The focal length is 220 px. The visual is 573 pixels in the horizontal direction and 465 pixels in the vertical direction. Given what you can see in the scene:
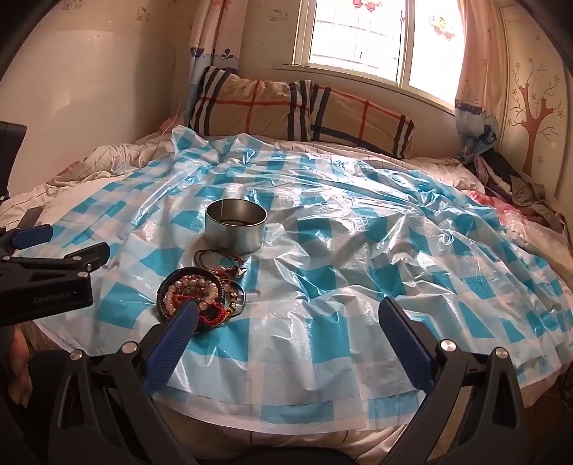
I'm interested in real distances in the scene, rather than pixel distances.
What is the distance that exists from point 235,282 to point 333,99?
1.060 m

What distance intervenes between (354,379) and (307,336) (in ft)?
0.206

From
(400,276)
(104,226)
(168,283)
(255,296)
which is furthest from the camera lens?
(104,226)

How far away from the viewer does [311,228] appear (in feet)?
1.223

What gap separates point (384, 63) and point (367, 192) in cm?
122.7

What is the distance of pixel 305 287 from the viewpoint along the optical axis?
0.915 ft

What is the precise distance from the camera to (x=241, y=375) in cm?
14.8

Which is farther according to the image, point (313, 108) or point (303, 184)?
point (313, 108)

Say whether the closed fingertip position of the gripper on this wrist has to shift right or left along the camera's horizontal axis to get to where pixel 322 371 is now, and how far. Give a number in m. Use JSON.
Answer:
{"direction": "right", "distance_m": 0.028}

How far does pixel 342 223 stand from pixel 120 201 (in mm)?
454

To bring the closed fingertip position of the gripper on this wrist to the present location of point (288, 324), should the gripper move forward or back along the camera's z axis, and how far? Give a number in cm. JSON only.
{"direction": "forward", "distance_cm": 7.5}

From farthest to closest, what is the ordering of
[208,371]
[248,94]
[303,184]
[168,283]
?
[248,94] → [303,184] → [168,283] → [208,371]

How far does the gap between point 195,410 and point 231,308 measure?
120 millimetres

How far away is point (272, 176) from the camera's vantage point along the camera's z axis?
589mm

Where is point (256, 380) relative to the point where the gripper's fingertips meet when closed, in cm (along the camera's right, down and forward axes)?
(-2.6, 7.4, 1.9)

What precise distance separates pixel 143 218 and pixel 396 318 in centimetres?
43.4

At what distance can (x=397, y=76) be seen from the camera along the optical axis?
1012mm

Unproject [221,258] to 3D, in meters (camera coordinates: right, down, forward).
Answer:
(-0.094, 0.026, 0.303)

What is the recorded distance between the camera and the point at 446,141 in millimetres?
1015

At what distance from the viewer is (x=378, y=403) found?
0.442ft

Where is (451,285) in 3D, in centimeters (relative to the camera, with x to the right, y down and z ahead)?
(25.5, 7.1, 27.0)

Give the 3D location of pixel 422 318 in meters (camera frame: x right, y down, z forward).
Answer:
(0.158, 0.092, 0.213)

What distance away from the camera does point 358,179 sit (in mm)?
676

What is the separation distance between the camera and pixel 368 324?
0.206 meters

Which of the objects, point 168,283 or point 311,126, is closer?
point 168,283

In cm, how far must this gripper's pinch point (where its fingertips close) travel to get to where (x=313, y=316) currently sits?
10.0

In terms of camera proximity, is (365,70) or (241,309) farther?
(365,70)
